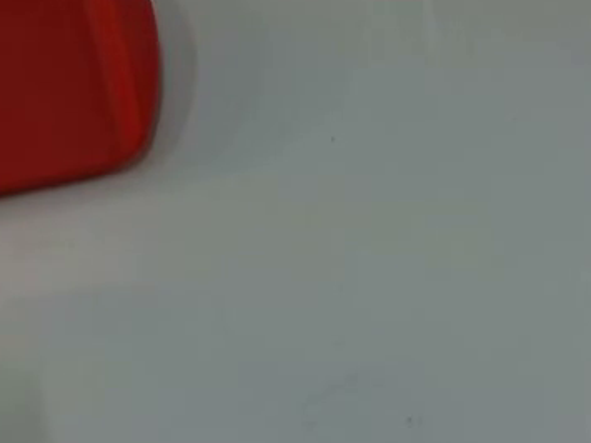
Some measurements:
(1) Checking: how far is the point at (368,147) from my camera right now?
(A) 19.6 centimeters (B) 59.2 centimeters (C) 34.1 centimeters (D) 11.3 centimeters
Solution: (B)
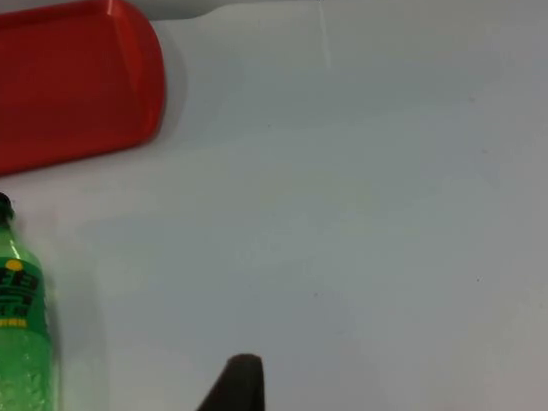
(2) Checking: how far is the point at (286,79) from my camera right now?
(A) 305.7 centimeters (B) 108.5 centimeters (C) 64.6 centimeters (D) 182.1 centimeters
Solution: (C)
